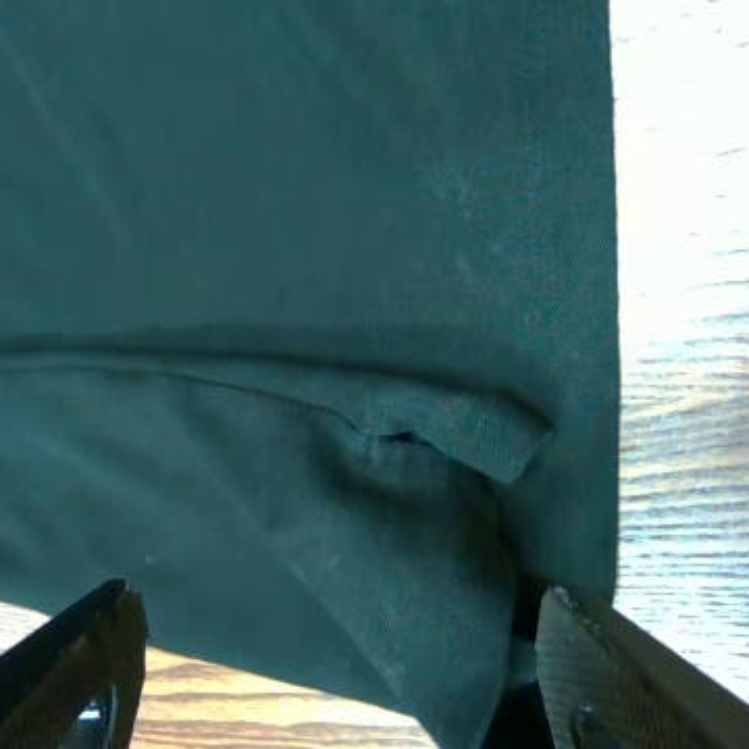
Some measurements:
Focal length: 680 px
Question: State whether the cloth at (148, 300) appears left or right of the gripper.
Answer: left

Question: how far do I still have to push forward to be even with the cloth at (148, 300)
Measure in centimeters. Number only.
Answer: 16

